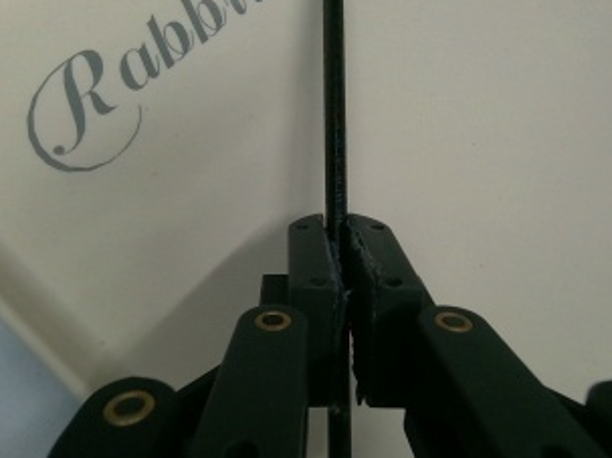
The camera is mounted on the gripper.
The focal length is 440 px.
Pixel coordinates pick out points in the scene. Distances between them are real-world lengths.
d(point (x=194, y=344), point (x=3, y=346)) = 4.4 centimetres
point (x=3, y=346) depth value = 10.0 centimetres
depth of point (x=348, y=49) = 14.1 centimetres
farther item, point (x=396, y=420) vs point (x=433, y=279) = point (x=433, y=279)
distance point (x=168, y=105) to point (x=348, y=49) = 6.0 centimetres
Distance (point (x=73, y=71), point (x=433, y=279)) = 11.7 centimetres
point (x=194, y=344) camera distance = 10.6 centimetres
